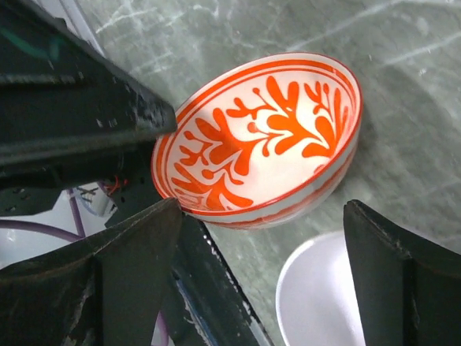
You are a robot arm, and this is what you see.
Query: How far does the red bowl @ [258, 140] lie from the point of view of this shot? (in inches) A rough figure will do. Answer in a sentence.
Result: Along the camera's viewing axis, the red bowl @ [258, 140] is 8 in out.
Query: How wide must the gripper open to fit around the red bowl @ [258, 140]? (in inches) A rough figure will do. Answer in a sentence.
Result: Measured across, the red bowl @ [258, 140] comes to 4 in.
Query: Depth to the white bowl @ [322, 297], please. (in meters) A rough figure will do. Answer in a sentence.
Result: The range from the camera to the white bowl @ [322, 297] is 0.21 m.
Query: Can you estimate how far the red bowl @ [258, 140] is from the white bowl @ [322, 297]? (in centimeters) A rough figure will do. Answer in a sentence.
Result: The actual distance between the white bowl @ [322, 297] and the red bowl @ [258, 140] is close to 11 cm.
